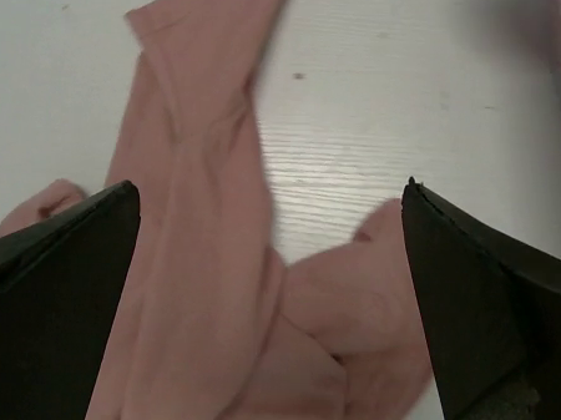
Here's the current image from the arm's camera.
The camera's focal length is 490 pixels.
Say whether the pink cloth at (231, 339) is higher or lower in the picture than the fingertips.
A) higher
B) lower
B
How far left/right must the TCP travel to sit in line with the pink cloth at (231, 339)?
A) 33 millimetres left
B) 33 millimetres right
A
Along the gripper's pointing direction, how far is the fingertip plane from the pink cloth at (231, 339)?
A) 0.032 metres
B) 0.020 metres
B
